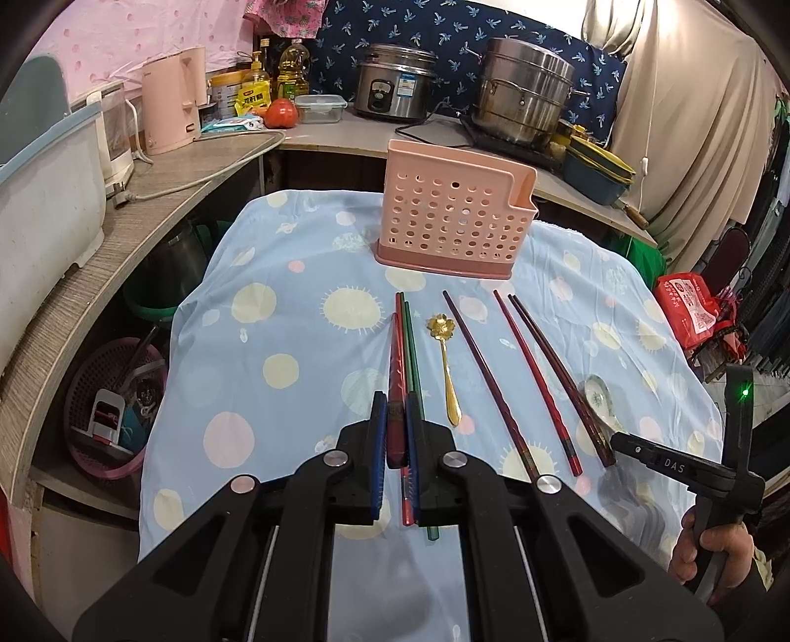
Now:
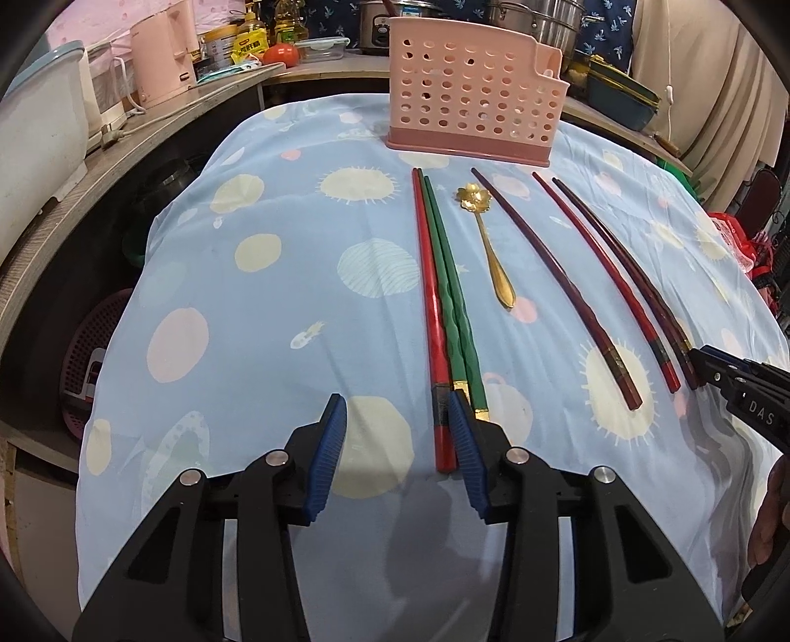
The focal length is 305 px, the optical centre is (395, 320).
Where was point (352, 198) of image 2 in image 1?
[348, 325]
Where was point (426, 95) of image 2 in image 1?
[412, 222]
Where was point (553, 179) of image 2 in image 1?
[510, 296]
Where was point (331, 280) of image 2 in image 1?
[337, 402]
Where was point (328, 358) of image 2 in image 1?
hidden
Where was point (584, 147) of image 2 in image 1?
[547, 250]
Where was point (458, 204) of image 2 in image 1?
[429, 332]
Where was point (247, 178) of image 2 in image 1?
[260, 288]
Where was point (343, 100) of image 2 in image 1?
[340, 197]
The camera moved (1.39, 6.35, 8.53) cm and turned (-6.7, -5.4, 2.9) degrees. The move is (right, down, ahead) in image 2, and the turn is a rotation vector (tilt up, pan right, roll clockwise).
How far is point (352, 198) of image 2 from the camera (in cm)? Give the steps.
Match in image 1: (348, 325)
Lens distortion: too large to triangulate
Depth: about 21.6 cm
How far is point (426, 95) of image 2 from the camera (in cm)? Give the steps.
Match in image 1: (412, 222)
Lens distortion: too large to triangulate
Depth: about 23.3 cm
